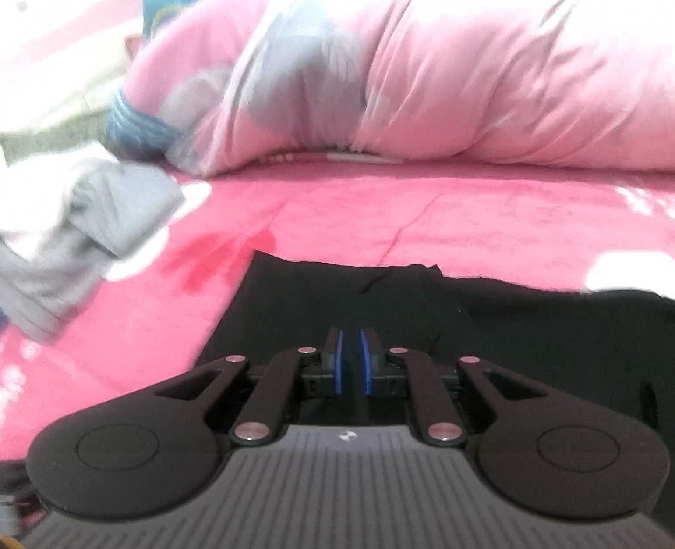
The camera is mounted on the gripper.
How far is the surface at (595, 307) from where the picture was taken?
a) 6.7 cm
b) 10.4 cm
c) 16.2 cm
d) 25.4 cm
Answer: c
the depth at the surface at (615, 168)?
a) 15.1 cm
b) 23.8 cm
Answer: b
What's the distance from my viewpoint to the surface at (263, 303)?
a) 12.1 cm
b) 23.8 cm
c) 91.7 cm
d) 46.7 cm
Answer: b
How much more distant from the viewpoint is the surface at (446, 341) than the surface at (223, 361)?
a) 9.4 cm
b) 16.3 cm
c) 5.4 cm
d) 28.3 cm
Answer: a
How far would I have to move to get from the surface at (223, 361) to the surface at (306, 219) in a straight line?
a) 23.4 cm
b) 16.3 cm
Answer: a
Based on this photo, what's the distance between the surface at (446, 341) and the surface at (263, 303)?
a) 43.3 cm
b) 19.6 cm
c) 13.2 cm
d) 29.1 cm
Answer: c
